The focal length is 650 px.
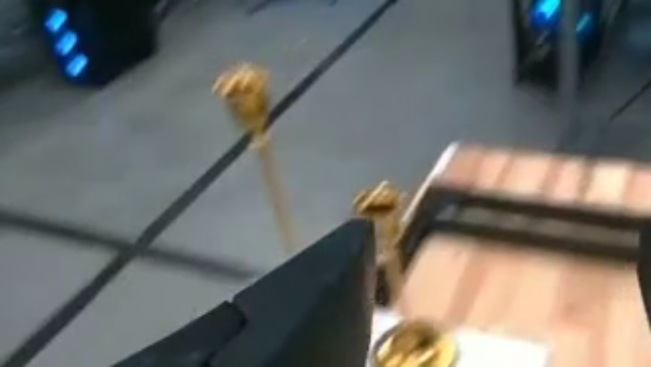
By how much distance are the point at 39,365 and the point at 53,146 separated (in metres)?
1.65

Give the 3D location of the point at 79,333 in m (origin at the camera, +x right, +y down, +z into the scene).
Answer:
(-0.796, 0.495, 2.406)

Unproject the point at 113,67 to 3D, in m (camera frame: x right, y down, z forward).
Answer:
(-1.227, -0.700, 4.155)

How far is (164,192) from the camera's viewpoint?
305.1 centimetres

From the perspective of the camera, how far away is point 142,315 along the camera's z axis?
2432 millimetres

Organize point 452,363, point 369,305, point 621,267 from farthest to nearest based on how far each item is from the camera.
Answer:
point 621,267, point 452,363, point 369,305

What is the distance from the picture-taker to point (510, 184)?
98.0cm

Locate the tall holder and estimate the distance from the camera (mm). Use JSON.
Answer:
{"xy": [248, 103], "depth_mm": 447}

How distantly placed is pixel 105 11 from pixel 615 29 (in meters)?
2.95

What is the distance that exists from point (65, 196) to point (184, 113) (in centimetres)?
80.5

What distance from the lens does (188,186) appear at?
3076 mm

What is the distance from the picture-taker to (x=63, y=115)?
156.95 inches

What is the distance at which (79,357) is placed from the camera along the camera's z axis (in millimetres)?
2306

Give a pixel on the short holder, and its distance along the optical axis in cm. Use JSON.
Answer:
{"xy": [412, 357], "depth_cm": 52.5}

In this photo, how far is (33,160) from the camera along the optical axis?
3575mm

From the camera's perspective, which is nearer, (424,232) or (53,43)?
(424,232)

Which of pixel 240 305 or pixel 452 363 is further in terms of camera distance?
pixel 452 363

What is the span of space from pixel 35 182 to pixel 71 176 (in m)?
0.16

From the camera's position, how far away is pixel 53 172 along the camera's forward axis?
3.42 metres
